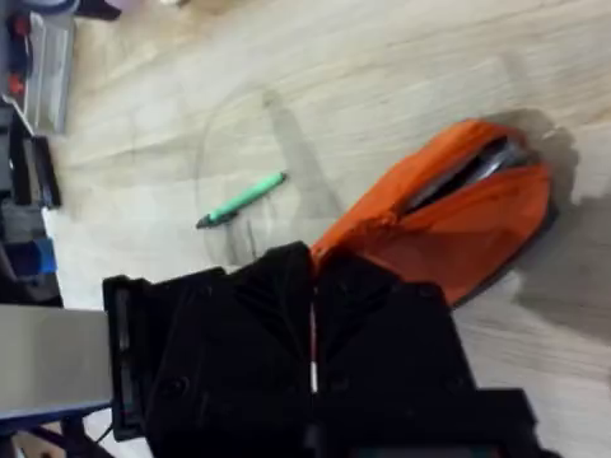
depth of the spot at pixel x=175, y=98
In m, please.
0.492 meters
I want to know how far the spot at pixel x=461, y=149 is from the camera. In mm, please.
217 millimeters
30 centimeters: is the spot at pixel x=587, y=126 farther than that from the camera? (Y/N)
N
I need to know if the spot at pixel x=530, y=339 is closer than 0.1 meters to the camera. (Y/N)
N
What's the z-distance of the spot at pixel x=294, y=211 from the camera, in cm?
39.1 centimeters
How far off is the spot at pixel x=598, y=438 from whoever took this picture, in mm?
253 millimeters
